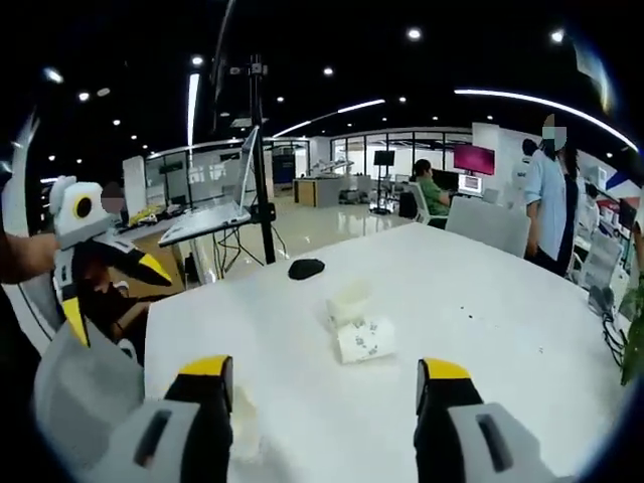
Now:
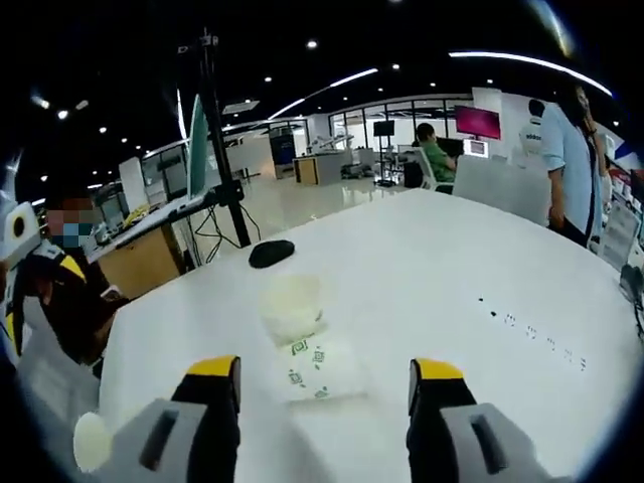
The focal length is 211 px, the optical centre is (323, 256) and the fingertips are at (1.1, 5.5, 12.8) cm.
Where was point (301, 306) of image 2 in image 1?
[360, 300]
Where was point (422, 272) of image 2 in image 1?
[423, 289]
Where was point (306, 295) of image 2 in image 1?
[361, 293]
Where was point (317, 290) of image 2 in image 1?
[368, 291]
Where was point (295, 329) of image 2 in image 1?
[352, 315]
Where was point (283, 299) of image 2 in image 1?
[346, 296]
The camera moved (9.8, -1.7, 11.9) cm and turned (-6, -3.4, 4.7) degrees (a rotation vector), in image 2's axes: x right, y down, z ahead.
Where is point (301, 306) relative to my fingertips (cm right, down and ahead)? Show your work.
Same point in image 1: (360, 300)
Lens distortion: small
Corrected for the turn = (360, 300) rotated by (6, 3.4, -4.7) degrees = (375, 274)
Shift in x = 375 - 301 = 74 px
Pixels from centre = 375 - 323 = 52 px
Depth = (focal length * move right - pixels from centre * move ahead) / shift = (211 * 9.8 - 52 * 11.9) / 74 = (2067.8 - 618.8) / 74 = 1449 / 74 = 19.6 cm
Right of the camera = (x - centre x) * depth / focal length = (301 - 323) * 19.6 / 211 = -2.0 cm
Down from the camera = (y - centre y) * depth / focal length = (306 - 256) * 19.6 / 211 = 4.6 cm
Offset = (right, down, depth) - fingertips = (-2.0, 4.6, 19.6) - (1.1, 5.5, 12.8) = (-3.1, -0.9, 6.8) cm
Between the fingers? no
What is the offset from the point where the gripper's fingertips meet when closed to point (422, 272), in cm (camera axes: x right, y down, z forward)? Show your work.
Same point in image 1: (423, 289)
Lens distortion: too large to triangulate
Depth ~ 34.0 cm
Right of the camera ~ 17.2 cm
Down from the camera ~ 2.7 cm
Offset = (right, down, depth) - fingertips = (17.2, 2.7, 34.0) - (1.1, 5.5, 12.8) = (16.1, -2.8, 21.2) cm
Between the fingers? no
